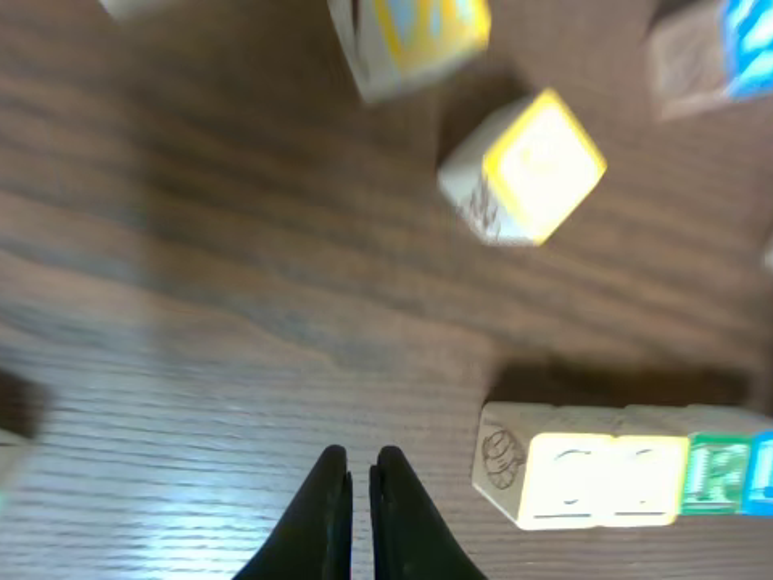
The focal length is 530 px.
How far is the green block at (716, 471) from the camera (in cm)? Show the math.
Real span: about 2.7 cm
Edge pixels: (710, 512), (722, 434)
Span in the image = sqrt((722 - 710)^2 + (512 - 434)^2) = 79 px
Distance from the camera = focal length * real span / span in the image = 530 * 2.7 / 79 = 18.1 cm
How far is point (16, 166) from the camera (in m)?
0.135
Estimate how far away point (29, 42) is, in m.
0.133
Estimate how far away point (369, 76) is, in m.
0.148
